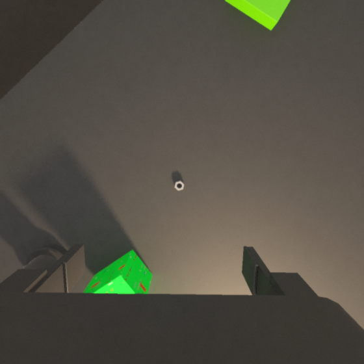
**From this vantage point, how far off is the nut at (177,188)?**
roughly 43.5 centimetres

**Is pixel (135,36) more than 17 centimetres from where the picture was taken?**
yes

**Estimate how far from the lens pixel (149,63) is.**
roughly 40.5 centimetres

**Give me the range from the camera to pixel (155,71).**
roughly 40.7 centimetres

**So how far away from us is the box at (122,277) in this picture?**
roughly 38.1 centimetres

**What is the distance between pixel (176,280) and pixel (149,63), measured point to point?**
roughly 41.9 centimetres

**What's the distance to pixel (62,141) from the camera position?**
roughly 43.2 centimetres

